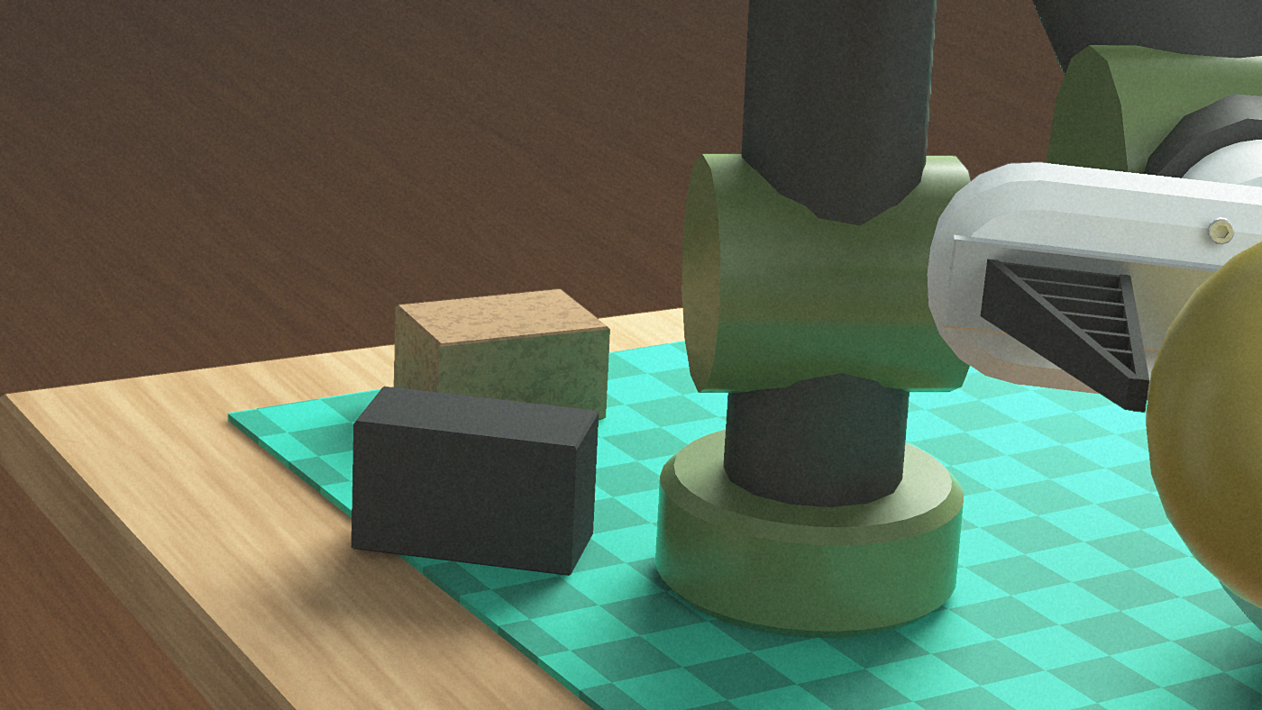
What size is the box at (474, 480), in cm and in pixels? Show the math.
Actual size ≈ 7.4 cm
Opposite edges: (352, 466), (594, 494)
Size in pixels = √((594 - 352)² + (494 - 466)²) = 244 px
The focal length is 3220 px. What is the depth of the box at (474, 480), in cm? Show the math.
Distance = focal length × actual size / size in pixels = 3220 × 7.4 / 244 = 97.7 cm
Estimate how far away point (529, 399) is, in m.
1.080
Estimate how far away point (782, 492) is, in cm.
94.0
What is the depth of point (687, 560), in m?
0.945
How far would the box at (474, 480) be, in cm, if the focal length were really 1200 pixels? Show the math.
Distance = focal length × actual size / size in pixels = 1200 × 7.4 / 244 = 36.4 cm
